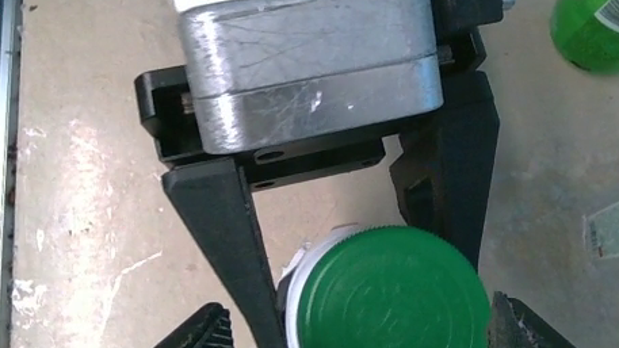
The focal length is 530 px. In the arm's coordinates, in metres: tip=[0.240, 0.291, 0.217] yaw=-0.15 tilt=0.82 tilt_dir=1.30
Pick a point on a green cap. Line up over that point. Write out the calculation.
Green cap: pixel (394, 305)
Where the gripper would land: (357, 328)
Offset right in the picture ≈ 0.006 m
Offset up in the picture ≈ 0.004 m
Picture right, in the arm's axes = (cos(yaw), sin(yaw)) = (cos(-0.15), sin(-0.15)) = (0.989, -0.149)
Picture up, in the arm's axes = (-sin(yaw), cos(yaw)) = (0.149, 0.989)
Move = offset right × picture right + offset up × picture up = 0.006 × (0.989, -0.149) + 0.004 × (0.149, 0.989) = (0.007, 0.003) m
Target = tip + move = (0.240, 0.291) + (0.007, 0.003) = (0.247, 0.294) m
Distance to move = √(0.007² + 0.003²) = 0.008 m
Already lined up (within 0.02 m)? 0.008 < 0.02, so yes
